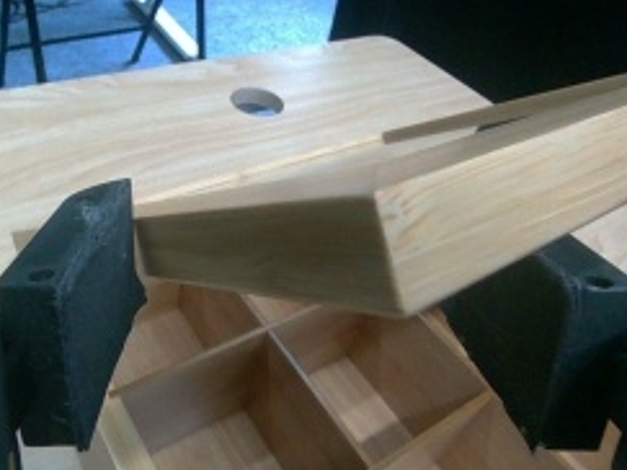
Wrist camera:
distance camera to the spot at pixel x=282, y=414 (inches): 10
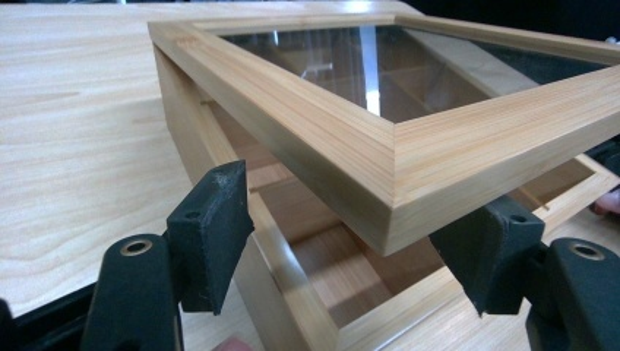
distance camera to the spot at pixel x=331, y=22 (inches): 11
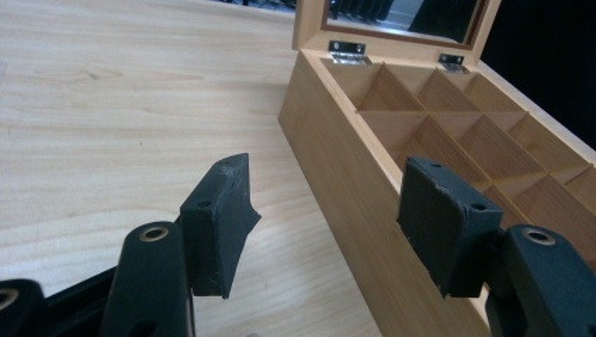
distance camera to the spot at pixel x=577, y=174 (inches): 10
